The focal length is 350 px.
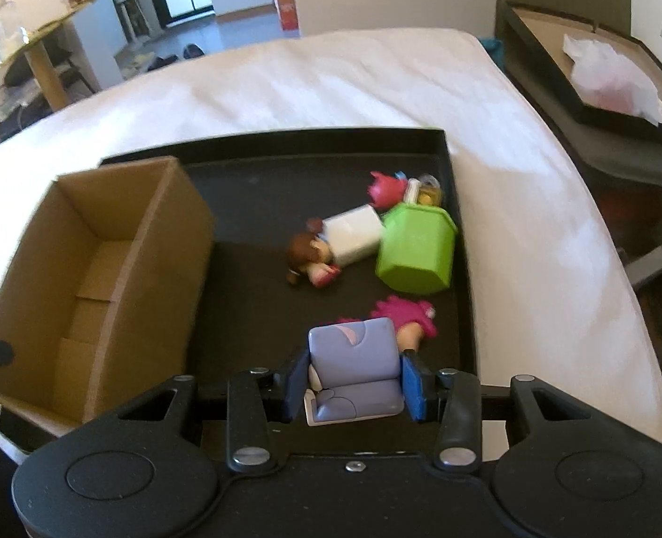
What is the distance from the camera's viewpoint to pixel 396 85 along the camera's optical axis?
1.413ft

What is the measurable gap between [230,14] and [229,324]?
283.7cm

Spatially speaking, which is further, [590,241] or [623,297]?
[590,241]

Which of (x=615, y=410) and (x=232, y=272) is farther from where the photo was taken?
(x=232, y=272)

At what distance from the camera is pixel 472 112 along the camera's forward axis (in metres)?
0.377

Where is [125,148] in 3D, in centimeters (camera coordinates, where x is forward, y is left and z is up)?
(44.1, 31.3, 17.9)

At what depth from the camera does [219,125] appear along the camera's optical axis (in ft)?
1.415

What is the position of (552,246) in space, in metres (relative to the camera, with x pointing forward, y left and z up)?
(0.256, -0.188, 0.020)

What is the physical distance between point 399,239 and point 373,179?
10.7cm

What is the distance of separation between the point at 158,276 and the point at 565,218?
33.9 centimetres

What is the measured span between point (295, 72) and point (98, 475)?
563mm

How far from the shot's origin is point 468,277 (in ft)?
0.740

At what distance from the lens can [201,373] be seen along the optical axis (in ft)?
0.790

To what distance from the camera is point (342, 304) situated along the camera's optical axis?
0.258m

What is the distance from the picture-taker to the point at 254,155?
35.3 centimetres

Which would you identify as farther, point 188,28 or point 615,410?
point 188,28

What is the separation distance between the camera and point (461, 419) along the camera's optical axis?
0.067 metres
